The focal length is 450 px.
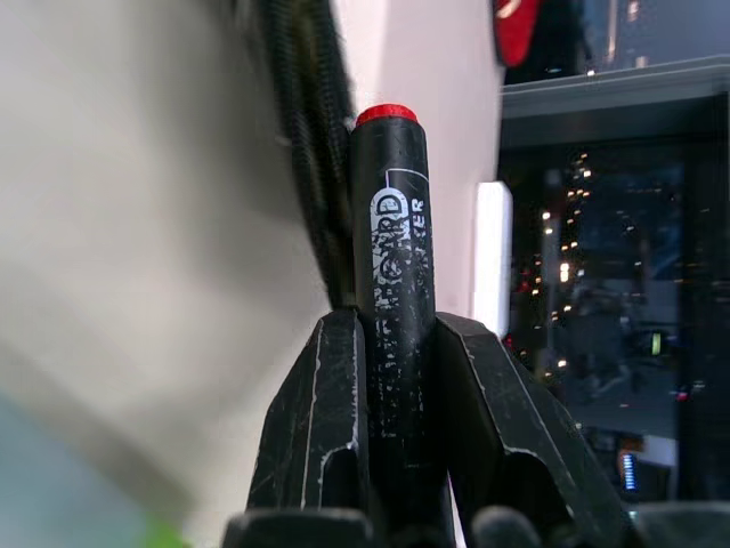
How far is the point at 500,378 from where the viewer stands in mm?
67

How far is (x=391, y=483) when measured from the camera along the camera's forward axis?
3.03 inches

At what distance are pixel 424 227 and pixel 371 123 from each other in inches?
1.05

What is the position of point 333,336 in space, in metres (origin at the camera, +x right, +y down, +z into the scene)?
(-0.005, 0.011, 0.078)

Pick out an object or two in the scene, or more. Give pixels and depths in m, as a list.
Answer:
- red marker (395, 250): 0.093 m

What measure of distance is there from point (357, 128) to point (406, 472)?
0.240ft

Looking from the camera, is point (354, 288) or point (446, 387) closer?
point (446, 387)

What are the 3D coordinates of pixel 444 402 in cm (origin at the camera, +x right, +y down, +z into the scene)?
(1.5, 2.3, 8.1)

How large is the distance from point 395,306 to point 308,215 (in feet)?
0.118

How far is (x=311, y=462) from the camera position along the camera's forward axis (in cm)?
5.6

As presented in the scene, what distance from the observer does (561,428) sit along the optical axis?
0.198 feet

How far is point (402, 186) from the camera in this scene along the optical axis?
0.318 feet

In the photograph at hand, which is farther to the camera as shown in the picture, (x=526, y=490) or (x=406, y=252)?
(x=406, y=252)

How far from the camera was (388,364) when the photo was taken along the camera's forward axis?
0.273 feet

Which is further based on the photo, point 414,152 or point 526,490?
point 414,152

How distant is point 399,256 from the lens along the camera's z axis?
0.092 meters

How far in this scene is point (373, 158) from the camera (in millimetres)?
99
